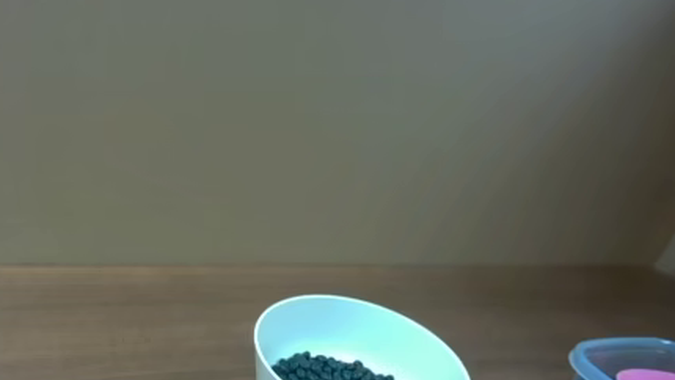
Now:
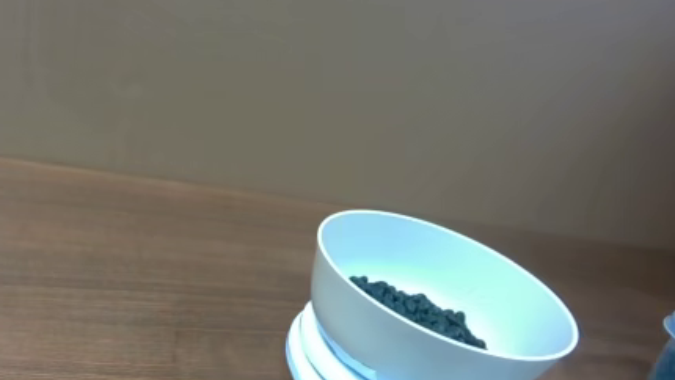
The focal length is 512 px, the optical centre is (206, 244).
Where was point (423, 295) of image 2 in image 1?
[358, 362]
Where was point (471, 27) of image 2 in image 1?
[385, 103]
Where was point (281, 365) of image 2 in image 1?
out of view
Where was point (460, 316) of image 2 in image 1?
[390, 379]
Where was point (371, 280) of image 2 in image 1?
[312, 354]
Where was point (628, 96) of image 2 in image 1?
[534, 141]
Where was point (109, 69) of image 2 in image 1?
[70, 180]
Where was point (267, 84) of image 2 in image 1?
[213, 173]
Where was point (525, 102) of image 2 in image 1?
[445, 158]
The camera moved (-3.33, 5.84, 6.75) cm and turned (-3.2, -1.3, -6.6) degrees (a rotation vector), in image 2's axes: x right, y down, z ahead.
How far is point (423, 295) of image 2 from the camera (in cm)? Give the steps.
Match in image 1: (358, 362)
Lens distortion: small
Without the rotation = (358, 362) rotated by (3.2, 1.3, 6.6) degrees = (356, 350)
Parallax in x = 356 - 423 = -67 px
Pixels from centre = 356 - 206 = 150 px
Depth = (focal length × move right - pixels from centre × move ahead) / parallax = (512 × (-3.33) - 150 × 6.75) / (-67) = (-1704.96 - 1012.5) / (-67) = -2717.46 / (-67) = 40.6 cm
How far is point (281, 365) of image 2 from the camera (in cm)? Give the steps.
Match in image 1: out of view, so can't triangulate
Depth ≈ 37.6 cm
